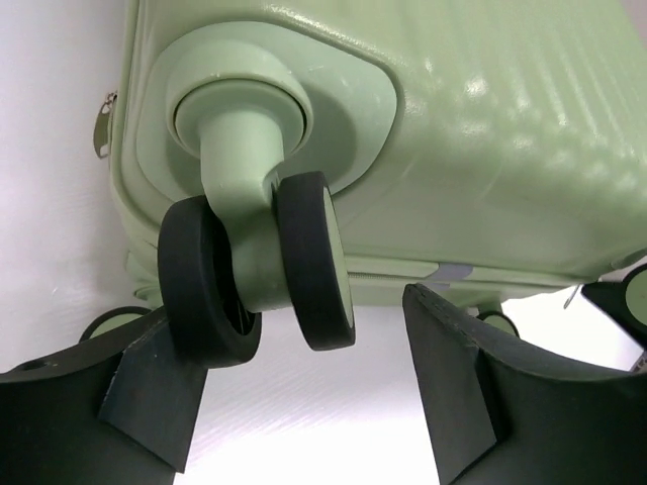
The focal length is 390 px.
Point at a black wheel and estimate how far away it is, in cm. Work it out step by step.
Pixel: (216, 332)
Opposite edges: (176, 204), (230, 366)
Span in pixels = √((230 − 176)² + (366 − 204)²) = 171 px
Actual span ≈ 4.7 cm
Depth = focal length × actual span / span in pixels = 390 × 4.7 / 171 = 10.7 cm
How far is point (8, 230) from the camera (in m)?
0.27
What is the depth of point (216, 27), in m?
0.11
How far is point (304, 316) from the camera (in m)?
0.10
